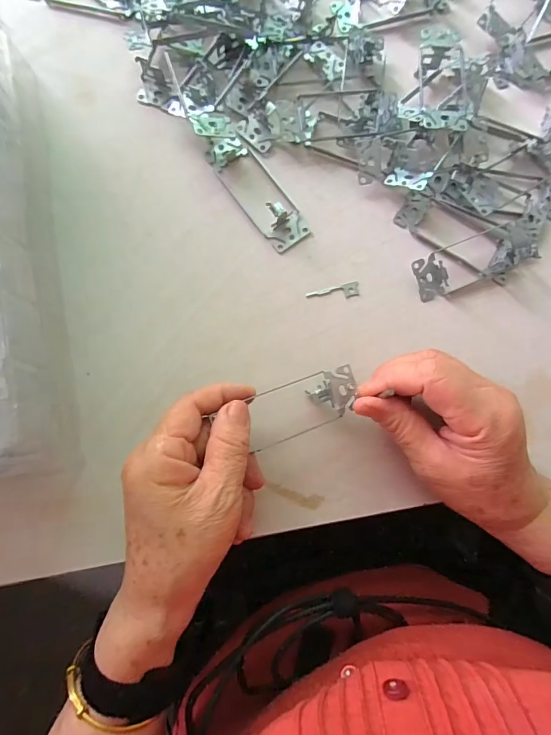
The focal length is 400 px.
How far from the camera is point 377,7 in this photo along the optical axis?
35.4 centimetres

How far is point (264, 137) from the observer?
335 millimetres

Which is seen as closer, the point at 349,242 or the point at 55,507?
the point at 55,507

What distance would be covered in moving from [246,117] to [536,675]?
41.7 centimetres

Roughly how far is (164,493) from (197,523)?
25 mm

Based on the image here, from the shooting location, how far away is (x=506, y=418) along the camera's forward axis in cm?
22.9

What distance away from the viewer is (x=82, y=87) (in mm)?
340

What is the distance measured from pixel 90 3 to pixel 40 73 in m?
0.077

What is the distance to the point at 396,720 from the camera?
19.1cm

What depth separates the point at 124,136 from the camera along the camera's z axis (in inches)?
13.23

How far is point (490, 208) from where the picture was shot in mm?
318

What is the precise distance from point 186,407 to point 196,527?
0.069 meters

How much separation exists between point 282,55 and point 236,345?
26.0cm

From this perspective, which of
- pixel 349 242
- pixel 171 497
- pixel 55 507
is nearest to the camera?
pixel 171 497

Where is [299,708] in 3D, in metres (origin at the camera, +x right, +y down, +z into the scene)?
(0.012, 0.175, 0.206)

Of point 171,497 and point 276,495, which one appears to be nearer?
point 171,497

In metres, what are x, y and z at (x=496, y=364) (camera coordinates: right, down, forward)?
(0.178, -0.003, 0.324)

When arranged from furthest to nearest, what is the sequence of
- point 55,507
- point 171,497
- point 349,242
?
point 349,242
point 55,507
point 171,497

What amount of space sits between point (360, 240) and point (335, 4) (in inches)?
8.74

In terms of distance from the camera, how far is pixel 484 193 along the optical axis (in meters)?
0.324

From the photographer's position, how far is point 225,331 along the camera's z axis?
0.309 meters

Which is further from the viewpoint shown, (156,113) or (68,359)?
(156,113)

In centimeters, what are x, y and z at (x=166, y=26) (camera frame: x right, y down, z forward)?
(-9.2, -28.8, 33.9)
